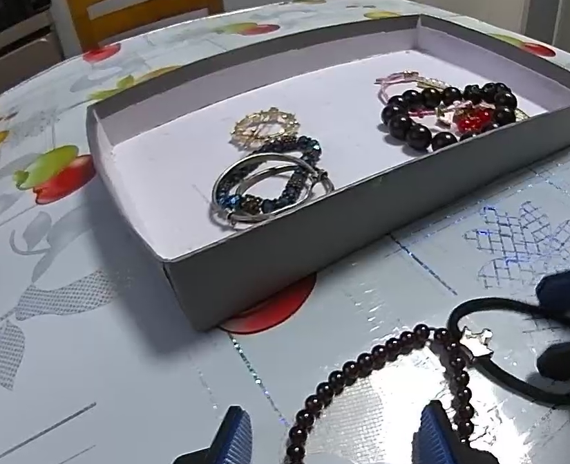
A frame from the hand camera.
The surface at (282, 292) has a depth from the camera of 16.1 centimetres.
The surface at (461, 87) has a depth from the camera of 29.4 centimetres.
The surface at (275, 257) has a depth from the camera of 14.8 centimetres.
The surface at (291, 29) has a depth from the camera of 46.5 centimetres.
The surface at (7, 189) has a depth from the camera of 27.0 centimetres.
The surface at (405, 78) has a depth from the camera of 30.4 centimetres.
